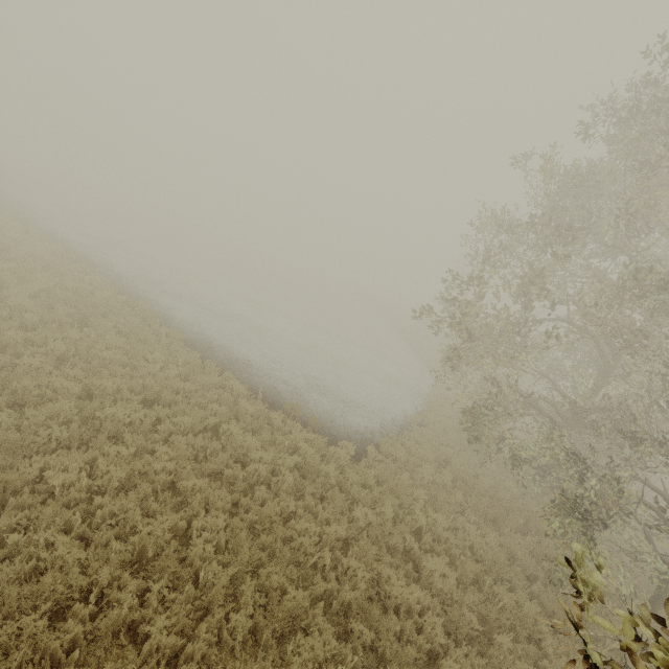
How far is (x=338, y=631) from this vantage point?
5730 mm

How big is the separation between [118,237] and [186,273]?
597cm

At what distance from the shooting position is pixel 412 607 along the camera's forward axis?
6441 mm

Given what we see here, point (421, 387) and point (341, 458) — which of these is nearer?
point (341, 458)

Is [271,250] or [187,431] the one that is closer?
[187,431]

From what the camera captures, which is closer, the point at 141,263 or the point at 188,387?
the point at 188,387

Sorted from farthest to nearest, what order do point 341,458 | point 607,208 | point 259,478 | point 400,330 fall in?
point 400,330
point 607,208
point 341,458
point 259,478

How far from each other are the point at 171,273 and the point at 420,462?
18936 millimetres

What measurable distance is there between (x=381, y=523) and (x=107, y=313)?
1183cm

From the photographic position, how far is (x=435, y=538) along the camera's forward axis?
8750 mm

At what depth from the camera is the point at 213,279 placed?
25531 mm

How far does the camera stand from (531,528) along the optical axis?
10805 millimetres

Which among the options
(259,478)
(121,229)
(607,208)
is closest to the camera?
(259,478)

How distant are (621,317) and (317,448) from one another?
39.3ft

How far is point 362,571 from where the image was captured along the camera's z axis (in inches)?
271

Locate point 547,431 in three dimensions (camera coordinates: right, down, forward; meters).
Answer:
(7.14, 3.25, 11.23)

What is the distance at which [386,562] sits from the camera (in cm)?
723

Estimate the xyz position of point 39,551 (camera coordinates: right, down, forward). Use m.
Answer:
(-4.21, 3.09, 4.77)

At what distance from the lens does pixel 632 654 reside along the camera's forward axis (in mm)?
1411

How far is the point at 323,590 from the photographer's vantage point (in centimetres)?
590

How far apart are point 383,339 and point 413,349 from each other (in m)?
3.06
